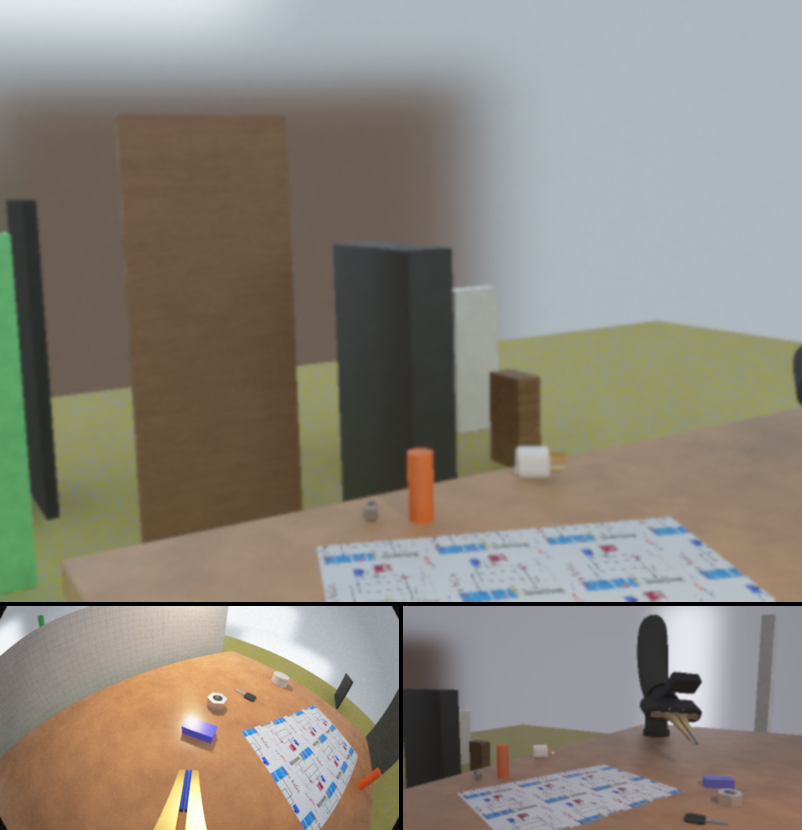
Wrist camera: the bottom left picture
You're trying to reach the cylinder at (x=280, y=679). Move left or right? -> Right
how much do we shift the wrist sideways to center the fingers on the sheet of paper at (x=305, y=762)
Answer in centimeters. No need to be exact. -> Right: 19 centimeters
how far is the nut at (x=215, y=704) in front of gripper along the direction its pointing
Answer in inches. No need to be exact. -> Around 6 inches
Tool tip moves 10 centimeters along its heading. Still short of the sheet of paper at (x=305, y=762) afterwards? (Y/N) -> N
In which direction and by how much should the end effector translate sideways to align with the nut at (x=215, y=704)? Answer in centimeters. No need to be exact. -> Right: 3 centimeters
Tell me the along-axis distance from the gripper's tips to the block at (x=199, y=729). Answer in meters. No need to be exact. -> Around 0.09 meters
